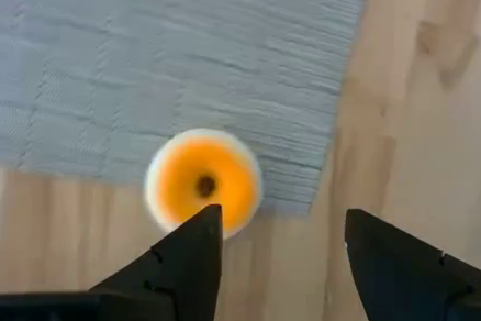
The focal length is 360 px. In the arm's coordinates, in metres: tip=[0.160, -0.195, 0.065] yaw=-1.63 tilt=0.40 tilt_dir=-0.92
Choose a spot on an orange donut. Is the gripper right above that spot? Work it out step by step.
Orange donut: at (203, 183)
Spot straight below the gripper: (237, 191)
Offset right in the picture ~ -0.015 m
Offset up in the picture ~ 0.005 m
Picture right, in the arm's axes = (cos(yaw), sin(yaw)) = (cos(-1.63), sin(-1.63)) = (-0.059, -0.998)
Picture up, in the arm's axes = (-sin(yaw), cos(yaw)) = (0.998, -0.059)
Move = offset right * picture right + offset up * picture up = -0.015 * (-0.059, -0.998) + 0.005 * (0.998, -0.059) = (0.006, 0.015) m
Goal = tip + move = (0.160, -0.195) + (0.006, 0.015) = (0.166, -0.180) m
Distance to move = sqrt(0.006**2 + 0.015**2) = 0.016 m
Lined up (within 0.02 m)? 0.016 < 0.02, so yes
